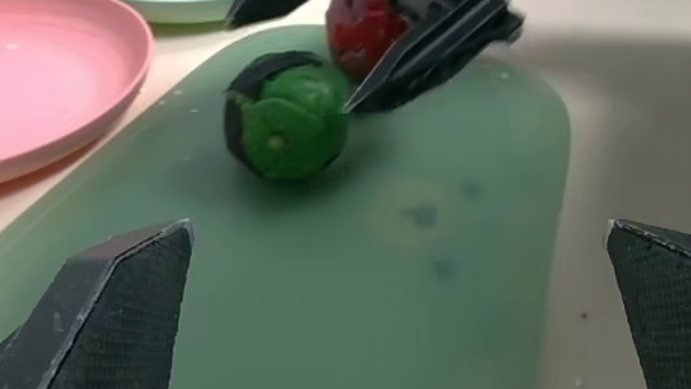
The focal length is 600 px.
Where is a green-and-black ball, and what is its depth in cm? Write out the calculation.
Pixel: (286, 124)
Edge pixels: (283, 181), (288, 52)
Apparent span = sqrt((288 - 283)^2 + (181 - 52)^2) = 129 px
Actual span ≈ 5.3 cm
Distance from the camera = focal length * actual span / apparent span = 600 * 5.3 / 129 = 24.7 cm
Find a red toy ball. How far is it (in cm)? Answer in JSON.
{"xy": [363, 23], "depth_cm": 29.9}
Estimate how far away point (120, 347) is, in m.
0.072
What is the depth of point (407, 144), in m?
0.295
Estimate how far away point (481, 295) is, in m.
0.227
